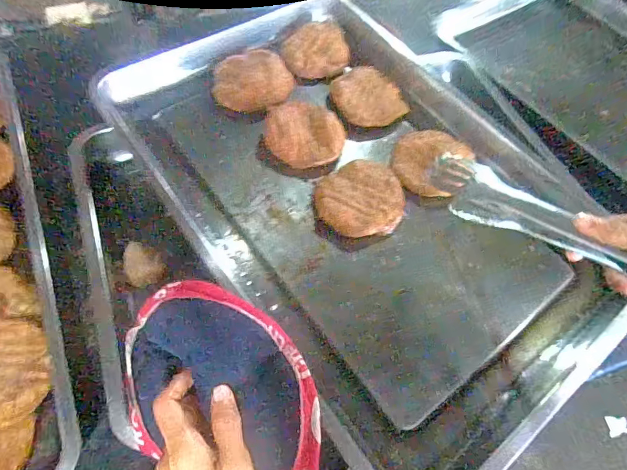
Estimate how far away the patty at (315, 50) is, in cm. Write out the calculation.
Opposite edges: (279, 50), (350, 50)
Actual size: about 10.2 cm
Apparent size = 350 - 279 = 71 px
Focal length: about 410 px
Distance from the camera = focal length * actual size / apparent size = 410 * 10.2 / 71 = 58.9 cm
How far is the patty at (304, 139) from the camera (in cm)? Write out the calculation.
Opposite edges: (262, 134), (346, 134)
Actual size: about 10.5 cm
Apparent size = 346 - 262 = 84 px
Distance from the camera = focal length * actual size / apparent size = 410 * 10.5 / 84 = 51.2 cm
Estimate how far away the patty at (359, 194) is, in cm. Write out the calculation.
Opposite edges: (313, 198), (405, 198)
Actual size: about 10.9 cm
Apparent size = 405 - 313 = 92 px
Distance from the camera = focal length * actual size / apparent size = 410 * 10.9 / 92 = 48.6 cm
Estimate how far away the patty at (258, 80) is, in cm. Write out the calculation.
Opposite edges: (212, 80), (295, 80)
Actual size: about 11.1 cm
Apparent size = 295 - 212 = 83 px
Distance from the camera = focal length * actual size / apparent size = 410 * 11.1 / 83 = 54.8 cm
